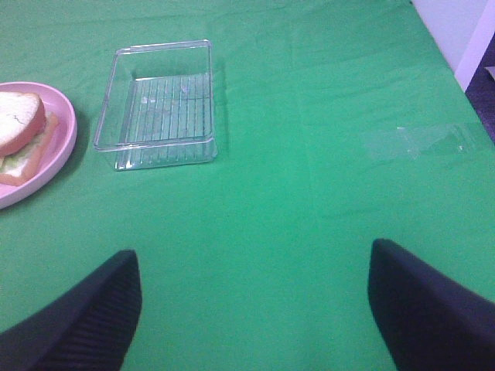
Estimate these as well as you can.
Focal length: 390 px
Looking at this frame, how far are the fingertips from the sandwich at [19, 132]? Give it in cm. Roughly is fine.
41 centimeters
